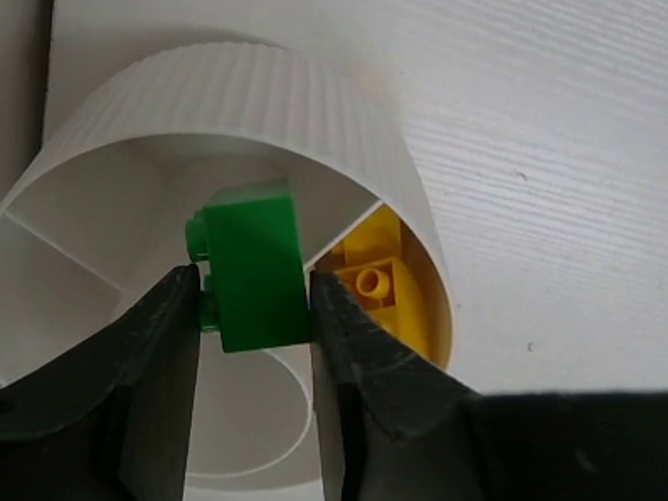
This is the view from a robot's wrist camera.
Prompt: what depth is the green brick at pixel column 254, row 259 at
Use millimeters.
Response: Maybe 139 millimeters.

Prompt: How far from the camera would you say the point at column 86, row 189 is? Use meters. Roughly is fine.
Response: The camera is 0.20 meters from the point at column 86, row 189.

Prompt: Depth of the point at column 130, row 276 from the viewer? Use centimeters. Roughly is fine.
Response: About 19 centimeters from the camera.

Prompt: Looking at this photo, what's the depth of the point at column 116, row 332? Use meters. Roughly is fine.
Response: Looks like 0.10 meters.

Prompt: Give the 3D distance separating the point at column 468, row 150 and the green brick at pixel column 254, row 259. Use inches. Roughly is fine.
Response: Somewhere around 6 inches.

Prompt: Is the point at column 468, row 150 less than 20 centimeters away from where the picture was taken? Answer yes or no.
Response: No.

